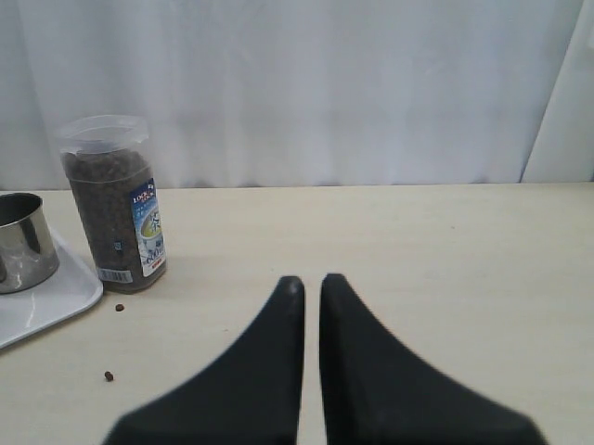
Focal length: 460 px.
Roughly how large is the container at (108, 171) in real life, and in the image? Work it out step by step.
Physical span ≈ 18.0 cm
Edge pixels: (100, 116), (126, 292)
Span in the image = √((126 − 100)² + (292 − 116)²) = 178 px
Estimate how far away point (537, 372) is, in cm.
37.4
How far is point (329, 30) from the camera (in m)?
0.609
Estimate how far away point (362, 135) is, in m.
0.679
